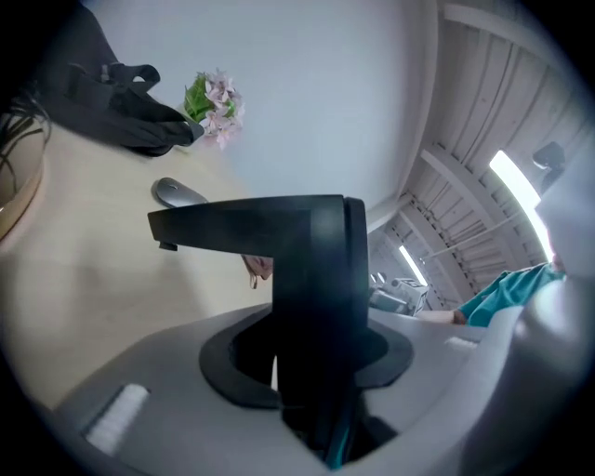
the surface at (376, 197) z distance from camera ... 2.2 metres
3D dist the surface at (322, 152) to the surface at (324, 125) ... 0.2 metres
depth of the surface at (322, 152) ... 1.1 metres
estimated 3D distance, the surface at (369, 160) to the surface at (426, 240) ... 2.0 metres
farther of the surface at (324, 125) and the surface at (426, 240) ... the surface at (426, 240)
